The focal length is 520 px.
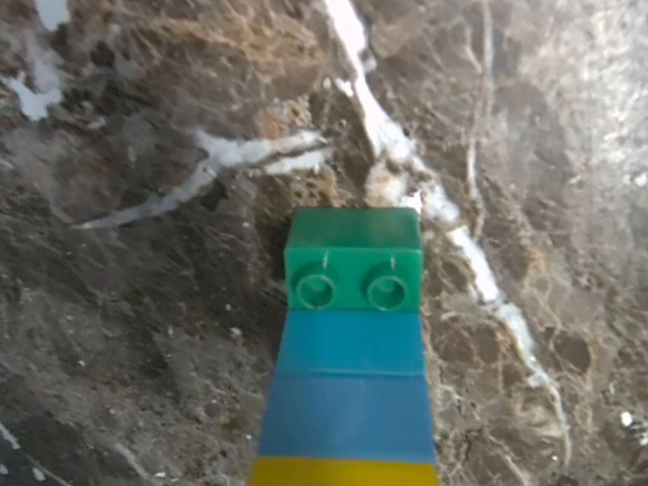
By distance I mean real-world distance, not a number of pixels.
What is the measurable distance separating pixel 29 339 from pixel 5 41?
0.086 meters

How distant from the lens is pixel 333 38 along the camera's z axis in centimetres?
11.4

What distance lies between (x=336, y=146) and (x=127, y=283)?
7.2cm

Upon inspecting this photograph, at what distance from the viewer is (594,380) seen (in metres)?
0.154

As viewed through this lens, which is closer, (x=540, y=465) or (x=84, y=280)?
(x=84, y=280)

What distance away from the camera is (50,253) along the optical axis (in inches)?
5.90

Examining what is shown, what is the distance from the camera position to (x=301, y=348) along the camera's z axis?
111mm

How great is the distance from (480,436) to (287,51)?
0.127 metres

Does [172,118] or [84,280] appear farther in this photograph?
[84,280]

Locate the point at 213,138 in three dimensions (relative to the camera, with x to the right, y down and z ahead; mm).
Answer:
(-27, -24, 128)

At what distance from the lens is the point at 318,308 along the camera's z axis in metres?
0.119

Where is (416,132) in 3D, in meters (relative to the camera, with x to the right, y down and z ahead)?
(0.022, -0.025, 0.122)

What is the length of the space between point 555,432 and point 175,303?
124 mm

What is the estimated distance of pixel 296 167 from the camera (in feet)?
0.426

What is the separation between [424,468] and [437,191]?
2.50 inches

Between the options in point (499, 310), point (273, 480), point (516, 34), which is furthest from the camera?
point (499, 310)

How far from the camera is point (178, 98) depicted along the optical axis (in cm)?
12.4

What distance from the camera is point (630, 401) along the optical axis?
15.7 cm

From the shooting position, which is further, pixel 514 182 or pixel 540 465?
pixel 540 465

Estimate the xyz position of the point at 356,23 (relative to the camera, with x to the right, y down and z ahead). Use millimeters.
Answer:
(7, -45, 112)

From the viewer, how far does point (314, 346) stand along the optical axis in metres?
0.112

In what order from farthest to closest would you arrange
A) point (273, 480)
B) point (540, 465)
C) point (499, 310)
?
1. point (540, 465)
2. point (499, 310)
3. point (273, 480)
